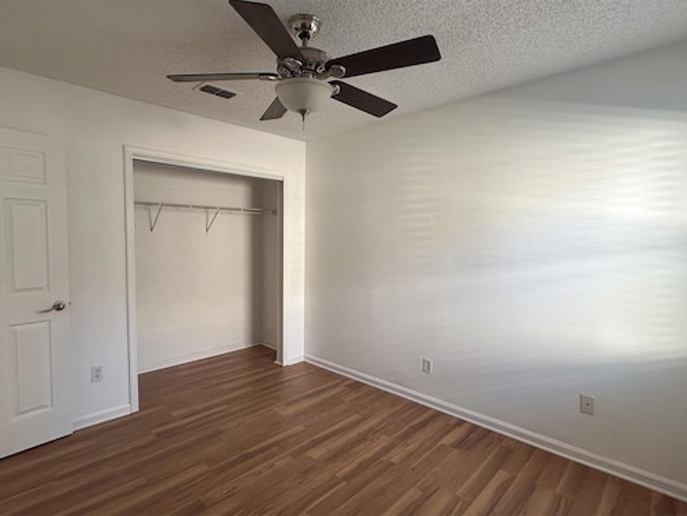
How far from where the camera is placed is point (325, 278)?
4012mm

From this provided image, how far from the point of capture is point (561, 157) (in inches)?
102

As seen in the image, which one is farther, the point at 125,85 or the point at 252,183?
the point at 252,183

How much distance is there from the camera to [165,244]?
3.78 m

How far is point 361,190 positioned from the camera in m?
3.66

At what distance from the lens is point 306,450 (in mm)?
2486

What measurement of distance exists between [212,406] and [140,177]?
2297 mm

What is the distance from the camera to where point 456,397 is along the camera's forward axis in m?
3.11

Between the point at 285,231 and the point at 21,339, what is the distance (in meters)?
2.43

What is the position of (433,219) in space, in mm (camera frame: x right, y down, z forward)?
(719, -320, 3189)

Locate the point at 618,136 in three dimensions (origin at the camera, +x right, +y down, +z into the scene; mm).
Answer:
(1602, -719, 2398)

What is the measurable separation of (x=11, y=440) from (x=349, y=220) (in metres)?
3.10

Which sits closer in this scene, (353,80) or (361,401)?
(353,80)

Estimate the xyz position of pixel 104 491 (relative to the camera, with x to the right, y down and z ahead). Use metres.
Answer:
(-1.34, 1.30, 1.96)

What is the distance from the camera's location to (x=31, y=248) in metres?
2.25

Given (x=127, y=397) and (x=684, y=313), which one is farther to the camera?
(x=127, y=397)

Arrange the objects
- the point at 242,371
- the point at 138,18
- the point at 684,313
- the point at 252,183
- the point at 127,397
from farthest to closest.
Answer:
the point at 252,183 > the point at 242,371 > the point at 127,397 > the point at 684,313 > the point at 138,18

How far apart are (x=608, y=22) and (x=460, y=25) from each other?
72cm

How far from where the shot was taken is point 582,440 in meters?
2.56

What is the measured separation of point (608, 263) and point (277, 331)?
316 cm

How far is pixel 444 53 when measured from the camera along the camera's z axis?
2.22 m

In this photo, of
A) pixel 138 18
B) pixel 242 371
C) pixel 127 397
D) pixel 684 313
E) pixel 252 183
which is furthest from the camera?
pixel 252 183

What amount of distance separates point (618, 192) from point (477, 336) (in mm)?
1302
